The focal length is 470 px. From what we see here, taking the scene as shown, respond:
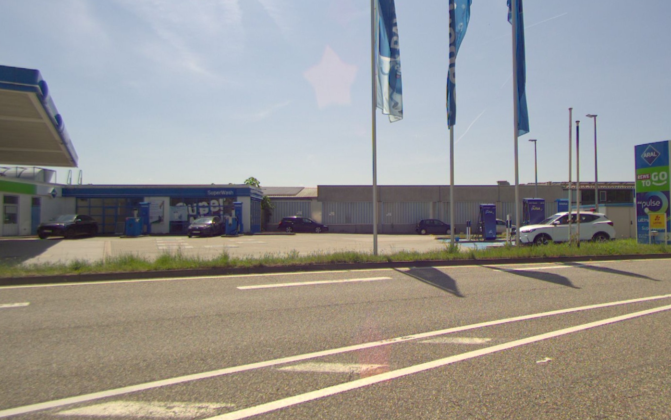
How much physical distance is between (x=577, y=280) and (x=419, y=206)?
38.6 meters

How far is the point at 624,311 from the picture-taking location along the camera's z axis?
6235mm

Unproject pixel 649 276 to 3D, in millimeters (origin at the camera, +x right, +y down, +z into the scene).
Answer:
(6474, 1316, 9321)

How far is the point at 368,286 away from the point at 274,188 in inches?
1654

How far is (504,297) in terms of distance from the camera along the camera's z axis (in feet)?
23.3

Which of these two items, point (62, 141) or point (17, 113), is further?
point (62, 141)

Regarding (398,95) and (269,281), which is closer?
(269,281)

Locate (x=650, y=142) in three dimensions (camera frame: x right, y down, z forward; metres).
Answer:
(11.69, -2.42, 16.73)

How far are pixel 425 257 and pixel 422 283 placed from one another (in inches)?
138

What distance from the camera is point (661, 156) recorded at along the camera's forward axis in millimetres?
16353

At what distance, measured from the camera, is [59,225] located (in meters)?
33.4

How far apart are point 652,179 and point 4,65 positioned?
71.1 feet

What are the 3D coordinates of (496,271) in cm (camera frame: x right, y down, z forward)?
(347, 126, 993)

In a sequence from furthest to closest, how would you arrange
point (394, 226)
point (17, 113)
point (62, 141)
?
point (394, 226) → point (62, 141) → point (17, 113)

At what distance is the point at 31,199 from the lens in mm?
35698

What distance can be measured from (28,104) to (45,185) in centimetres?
2196

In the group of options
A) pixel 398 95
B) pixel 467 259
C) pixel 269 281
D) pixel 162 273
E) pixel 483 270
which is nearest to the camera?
pixel 269 281

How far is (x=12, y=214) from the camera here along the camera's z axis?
111ft

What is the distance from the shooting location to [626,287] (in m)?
7.99

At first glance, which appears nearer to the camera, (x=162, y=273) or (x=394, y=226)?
(x=162, y=273)

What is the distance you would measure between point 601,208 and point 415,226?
69.8ft

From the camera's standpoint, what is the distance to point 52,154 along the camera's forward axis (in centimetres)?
3153

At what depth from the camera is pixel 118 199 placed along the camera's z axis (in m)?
44.1
